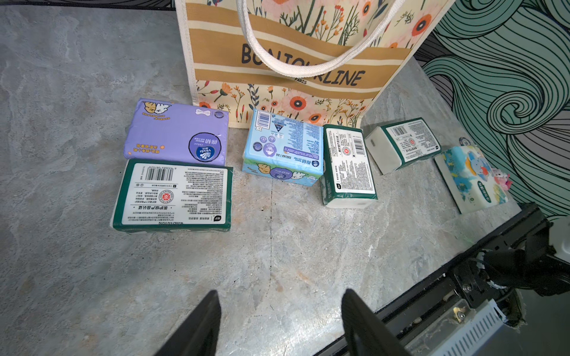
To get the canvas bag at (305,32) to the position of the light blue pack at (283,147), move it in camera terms 2.8 centimetres to the left, 13.1 centimetres down and 6.9 centimetres forward.
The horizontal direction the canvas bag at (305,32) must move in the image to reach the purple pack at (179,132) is left.
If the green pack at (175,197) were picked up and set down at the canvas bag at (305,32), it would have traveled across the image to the right.
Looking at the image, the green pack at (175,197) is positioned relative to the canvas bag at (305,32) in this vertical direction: down.
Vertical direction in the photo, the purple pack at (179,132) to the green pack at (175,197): down.
